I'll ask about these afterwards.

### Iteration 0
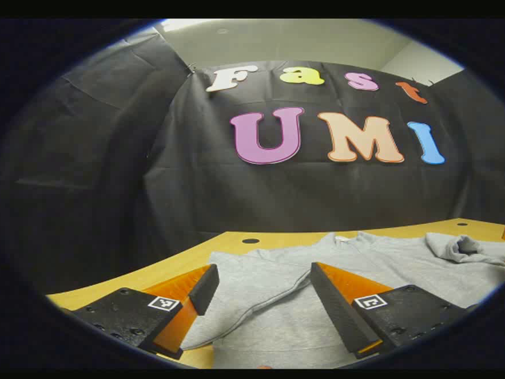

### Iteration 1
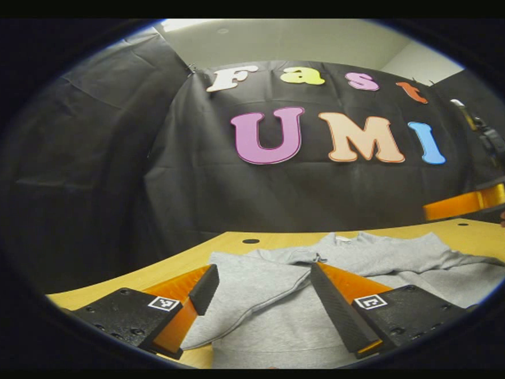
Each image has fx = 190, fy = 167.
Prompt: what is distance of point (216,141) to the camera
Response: Point (216,141) is at a depth of 28.1 in.

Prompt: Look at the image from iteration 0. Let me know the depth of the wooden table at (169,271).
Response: The depth at the wooden table at (169,271) is 10.9 in.

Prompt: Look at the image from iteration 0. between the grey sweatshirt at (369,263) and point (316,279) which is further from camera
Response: Measured from the camera, the farther of the grey sweatshirt at (369,263) and point (316,279) is the grey sweatshirt at (369,263).

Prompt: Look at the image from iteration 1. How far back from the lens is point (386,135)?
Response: Point (386,135) has a depth from the camera of 23.5 in.

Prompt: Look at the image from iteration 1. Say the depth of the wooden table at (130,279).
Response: The estimated depth of the wooden table at (130,279) from the camera is 8.5 in.

